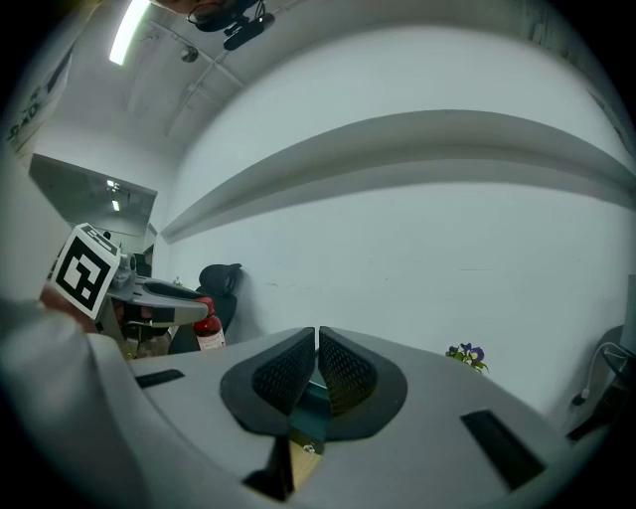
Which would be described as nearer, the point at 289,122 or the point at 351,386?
the point at 351,386

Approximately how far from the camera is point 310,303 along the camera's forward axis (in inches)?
21.23

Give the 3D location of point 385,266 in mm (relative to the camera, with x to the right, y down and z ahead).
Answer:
(211, 41, 440)

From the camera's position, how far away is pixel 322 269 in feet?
1.753

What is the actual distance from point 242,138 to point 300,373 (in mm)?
1000

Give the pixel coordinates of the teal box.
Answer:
(313, 413)

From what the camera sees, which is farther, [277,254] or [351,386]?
[277,254]

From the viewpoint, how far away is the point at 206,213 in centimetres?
103.1

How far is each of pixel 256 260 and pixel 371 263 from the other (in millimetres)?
518

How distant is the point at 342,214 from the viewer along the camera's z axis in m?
0.525

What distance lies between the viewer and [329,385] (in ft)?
0.279

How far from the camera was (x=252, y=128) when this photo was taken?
629 millimetres

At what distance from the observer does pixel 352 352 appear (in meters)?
0.072

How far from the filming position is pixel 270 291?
633 mm

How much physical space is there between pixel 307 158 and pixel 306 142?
8.4 centimetres

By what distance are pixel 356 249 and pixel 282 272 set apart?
315 millimetres

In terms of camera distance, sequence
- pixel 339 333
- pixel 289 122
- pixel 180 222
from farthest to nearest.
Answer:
pixel 180 222
pixel 289 122
pixel 339 333

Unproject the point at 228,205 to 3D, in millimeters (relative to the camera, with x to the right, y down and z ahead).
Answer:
(-596, -325, 895)
